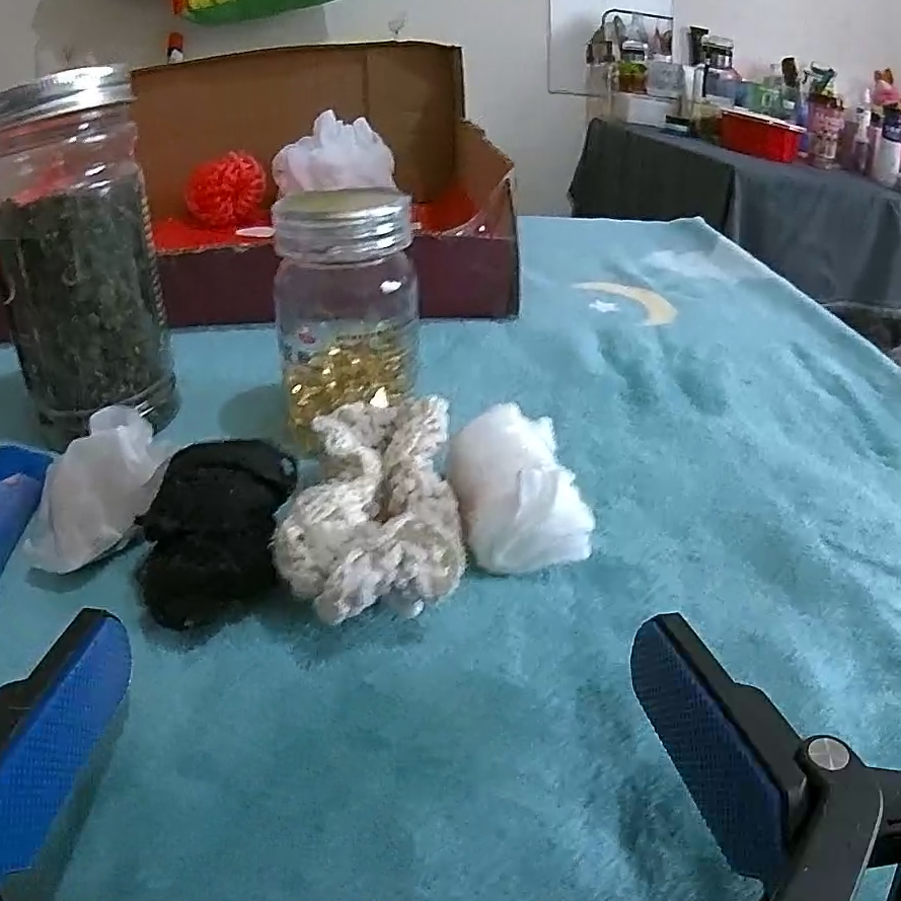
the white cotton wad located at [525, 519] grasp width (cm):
2.8
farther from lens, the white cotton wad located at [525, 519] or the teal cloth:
white cotton wad
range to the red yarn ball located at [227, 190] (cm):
44.0
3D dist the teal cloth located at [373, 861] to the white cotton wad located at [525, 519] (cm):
8.4
